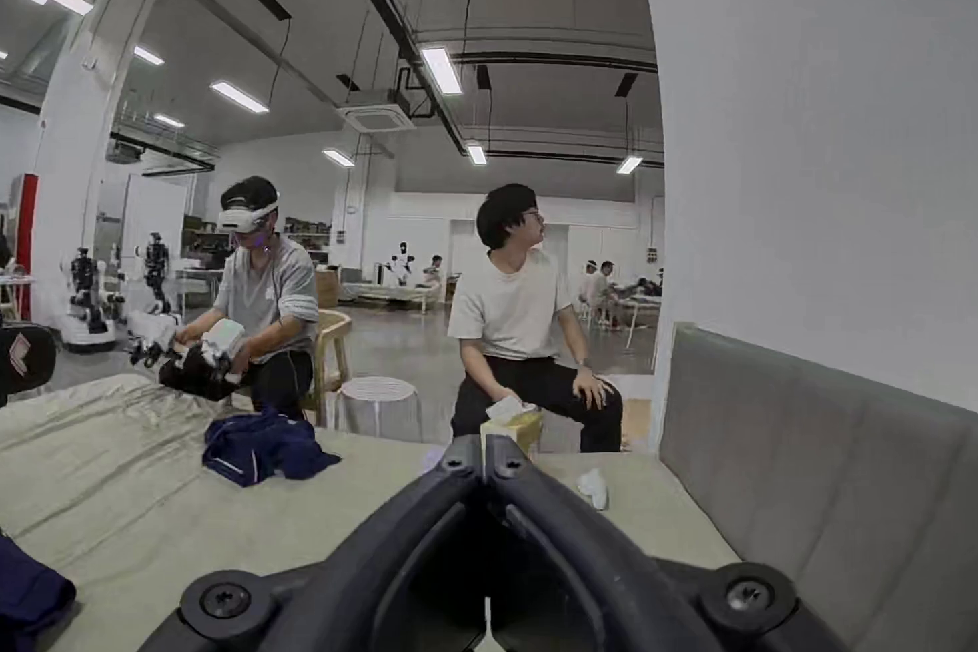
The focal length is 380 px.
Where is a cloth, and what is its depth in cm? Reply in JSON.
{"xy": [501, 310], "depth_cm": 140.7}
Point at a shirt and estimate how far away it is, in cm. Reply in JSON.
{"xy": [256, 299], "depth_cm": 133.1}
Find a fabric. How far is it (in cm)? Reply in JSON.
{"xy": [247, 449], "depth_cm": 68.9}
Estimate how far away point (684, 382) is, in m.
0.838
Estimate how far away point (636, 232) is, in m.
9.328
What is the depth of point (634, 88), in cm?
765.5
